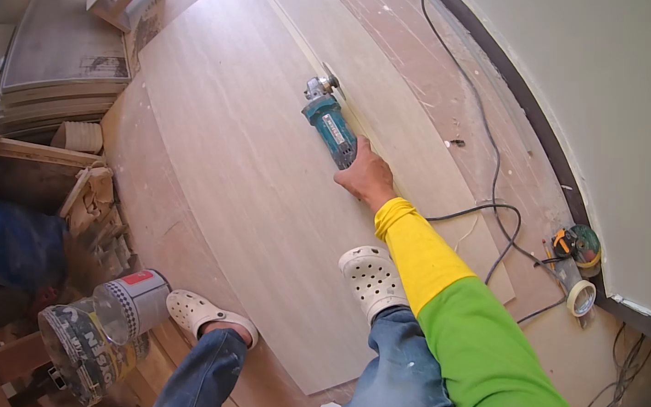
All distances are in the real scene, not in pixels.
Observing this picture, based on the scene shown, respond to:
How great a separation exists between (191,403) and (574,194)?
0.93m

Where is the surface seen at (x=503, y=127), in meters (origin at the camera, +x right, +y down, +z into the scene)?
(0.403, -0.184, 0.547)

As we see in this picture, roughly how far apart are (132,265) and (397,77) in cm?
91.5

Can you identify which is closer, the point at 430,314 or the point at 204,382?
the point at 430,314

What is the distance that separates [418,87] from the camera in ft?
1.91

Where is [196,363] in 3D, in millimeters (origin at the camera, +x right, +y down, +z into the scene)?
(-283, 332, 492)

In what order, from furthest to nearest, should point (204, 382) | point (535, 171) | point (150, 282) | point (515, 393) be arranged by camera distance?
point (150, 282), point (535, 171), point (204, 382), point (515, 393)

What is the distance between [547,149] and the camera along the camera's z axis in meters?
0.52

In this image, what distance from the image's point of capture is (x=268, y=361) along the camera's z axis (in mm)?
665

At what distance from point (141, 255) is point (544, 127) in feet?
3.74

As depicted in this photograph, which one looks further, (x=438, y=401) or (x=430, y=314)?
(x=430, y=314)

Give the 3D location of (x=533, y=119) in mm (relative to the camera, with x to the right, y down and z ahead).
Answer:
(480, -210, 515)

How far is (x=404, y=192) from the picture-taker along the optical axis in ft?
1.91

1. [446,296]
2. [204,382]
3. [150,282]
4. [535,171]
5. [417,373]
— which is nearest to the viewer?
[417,373]

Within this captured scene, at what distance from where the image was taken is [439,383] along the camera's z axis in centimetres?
22.1

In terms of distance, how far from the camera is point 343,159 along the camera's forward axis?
541mm

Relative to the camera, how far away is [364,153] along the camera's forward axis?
1.686 ft

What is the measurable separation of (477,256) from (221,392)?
63.8 centimetres

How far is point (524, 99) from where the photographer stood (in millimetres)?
506

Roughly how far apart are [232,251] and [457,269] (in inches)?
20.20

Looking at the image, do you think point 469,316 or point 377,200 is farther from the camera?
point 377,200

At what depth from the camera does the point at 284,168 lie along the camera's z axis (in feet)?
2.06

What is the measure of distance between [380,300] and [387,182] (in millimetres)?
226
